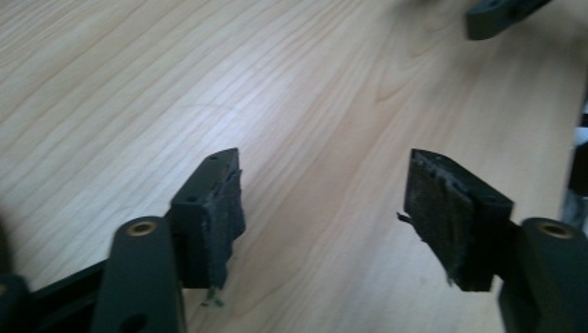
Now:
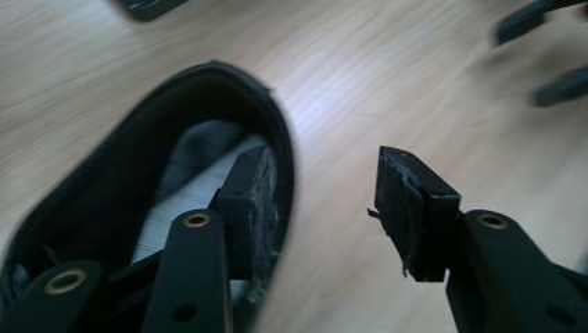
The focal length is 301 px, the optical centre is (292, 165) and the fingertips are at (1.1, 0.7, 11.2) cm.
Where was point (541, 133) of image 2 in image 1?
[478, 87]
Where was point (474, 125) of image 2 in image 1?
[386, 98]
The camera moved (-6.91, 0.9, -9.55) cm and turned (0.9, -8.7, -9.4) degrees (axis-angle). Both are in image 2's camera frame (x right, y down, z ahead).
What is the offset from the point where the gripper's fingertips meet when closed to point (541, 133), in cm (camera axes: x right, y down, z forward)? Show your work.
Match in image 1: (478, 87)
Lens distortion: small
Without the rotation = (478, 87) rotated by (-0.9, 8.7, 9.4) degrees = (559, 122)
Shift in x = 559 − 541 = 18 px
Pixels from centre = 559 − 292 = 267 px
Depth = (focal length × move right − pixels from centre × move ahead) / shift = (301 × (-6.91) − 267 × (-9.55)) / 18 = (-2079.91 − (-2549.85)) / 18 = 469.94 / 18 = 26.1 cm
Right of the camera ≈ 21.8 cm
Down from the camera ≈ -2.8 cm
Offset = (right, down, depth) − fingertips = (21.8, -2.8, 26.1) − (1.1, 0.7, 11.2) = (20.7, -3.5, 14.9) cm
Between the fingers? no
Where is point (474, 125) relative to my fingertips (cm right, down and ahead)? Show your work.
Match in image 1: (386, 98)
Lens distortion: small, but the shift is too small to rely on once the turn is undone
Depth by eye ≈ 25.2 cm
Right of the camera ≈ 15.4 cm
Down from the camera ≈ -3.4 cm
Offset = (right, down, depth) − fingertips = (15.4, -3.4, 25.2) − (1.1, 0.7, 11.2) = (14.3, -4.1, 14.0) cm
Between the fingers? no
